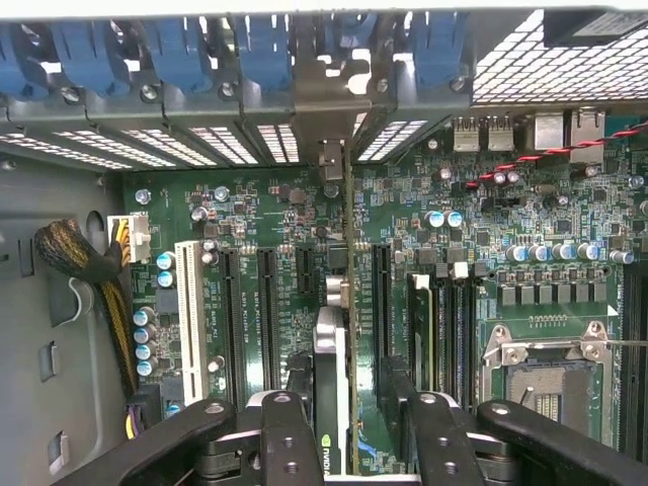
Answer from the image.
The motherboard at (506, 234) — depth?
21.9 cm
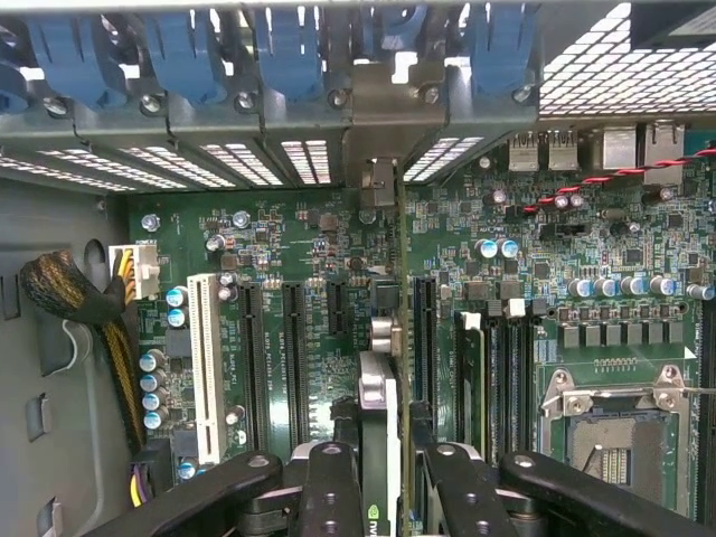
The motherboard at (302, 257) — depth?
20.5 cm
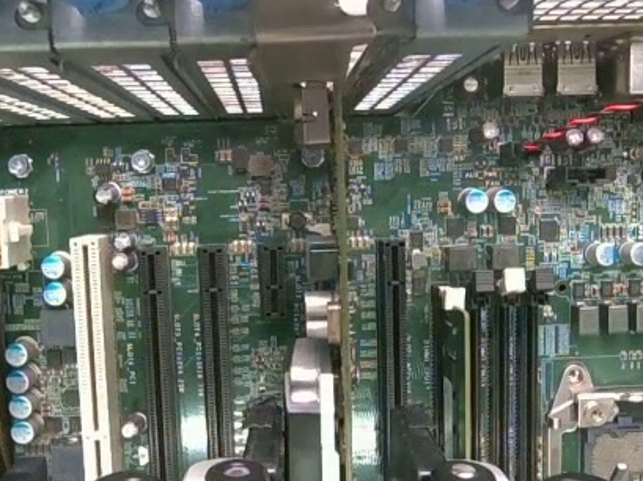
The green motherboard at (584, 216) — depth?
22.1 cm
